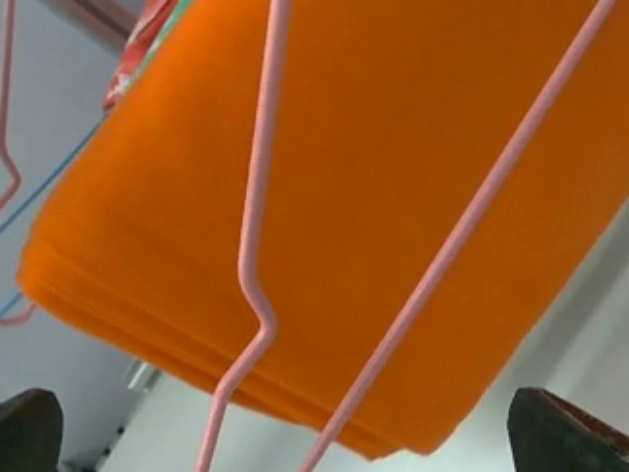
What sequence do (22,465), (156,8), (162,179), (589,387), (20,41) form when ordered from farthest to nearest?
(20,41)
(156,8)
(589,387)
(162,179)
(22,465)

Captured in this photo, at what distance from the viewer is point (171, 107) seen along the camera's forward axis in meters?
0.27

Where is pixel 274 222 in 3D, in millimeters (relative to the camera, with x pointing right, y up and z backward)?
(-15, 5, -296)

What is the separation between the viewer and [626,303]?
0.49 metres

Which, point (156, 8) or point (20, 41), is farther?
point (20, 41)

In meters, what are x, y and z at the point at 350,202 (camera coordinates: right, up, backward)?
(0.014, 0.013, -0.309)

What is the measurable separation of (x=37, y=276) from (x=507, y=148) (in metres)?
0.20

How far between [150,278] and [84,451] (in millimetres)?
702

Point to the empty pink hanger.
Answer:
[249, 249]

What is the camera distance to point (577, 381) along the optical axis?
0.49m

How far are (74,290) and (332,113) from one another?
0.383ft

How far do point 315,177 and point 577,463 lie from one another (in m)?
0.20

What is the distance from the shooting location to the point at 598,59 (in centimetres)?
35.1

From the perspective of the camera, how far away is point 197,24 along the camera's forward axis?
0.27 meters

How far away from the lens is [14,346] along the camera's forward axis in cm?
81.6

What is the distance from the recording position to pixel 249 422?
68.8 cm

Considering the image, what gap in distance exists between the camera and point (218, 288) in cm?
28.3
